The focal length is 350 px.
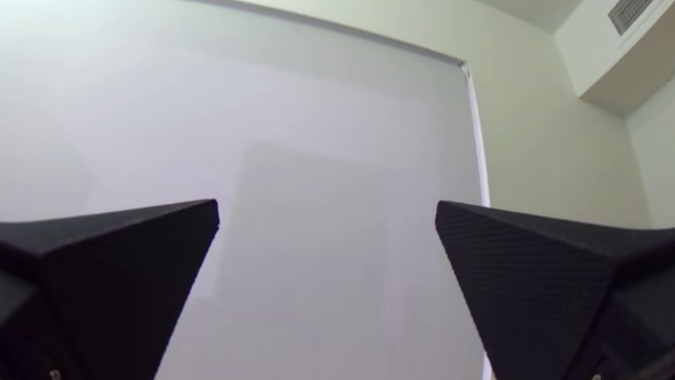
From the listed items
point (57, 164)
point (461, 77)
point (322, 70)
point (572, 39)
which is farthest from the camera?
point (572, 39)

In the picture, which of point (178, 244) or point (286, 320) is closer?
point (178, 244)

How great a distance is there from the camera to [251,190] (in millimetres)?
696

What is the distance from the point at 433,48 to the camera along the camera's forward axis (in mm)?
1020

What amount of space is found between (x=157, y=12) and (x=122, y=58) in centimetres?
17.8

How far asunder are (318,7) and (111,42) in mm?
606

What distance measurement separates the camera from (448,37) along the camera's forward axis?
106.7 centimetres

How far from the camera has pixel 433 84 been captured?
941mm

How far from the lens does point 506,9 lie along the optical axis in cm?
125.4

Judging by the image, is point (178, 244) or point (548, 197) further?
point (548, 197)

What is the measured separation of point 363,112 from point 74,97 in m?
0.705

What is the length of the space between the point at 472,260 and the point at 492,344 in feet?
0.081

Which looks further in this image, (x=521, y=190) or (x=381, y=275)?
(x=521, y=190)

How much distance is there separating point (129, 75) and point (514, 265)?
0.861 m

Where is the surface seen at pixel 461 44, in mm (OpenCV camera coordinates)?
(429, -479, 1080)

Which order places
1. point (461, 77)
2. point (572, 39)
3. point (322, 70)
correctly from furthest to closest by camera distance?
1. point (572, 39)
2. point (461, 77)
3. point (322, 70)

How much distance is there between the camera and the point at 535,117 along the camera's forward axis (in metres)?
1.066

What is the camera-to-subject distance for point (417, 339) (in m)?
0.678

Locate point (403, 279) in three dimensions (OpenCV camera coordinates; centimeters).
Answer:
(13.7, 19.0, 71.7)

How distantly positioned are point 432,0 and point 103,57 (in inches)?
43.80

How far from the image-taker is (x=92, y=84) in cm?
65.7

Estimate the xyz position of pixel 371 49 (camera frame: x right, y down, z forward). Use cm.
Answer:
(9.8, -38.7, 92.8)

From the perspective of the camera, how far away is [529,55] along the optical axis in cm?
121.0
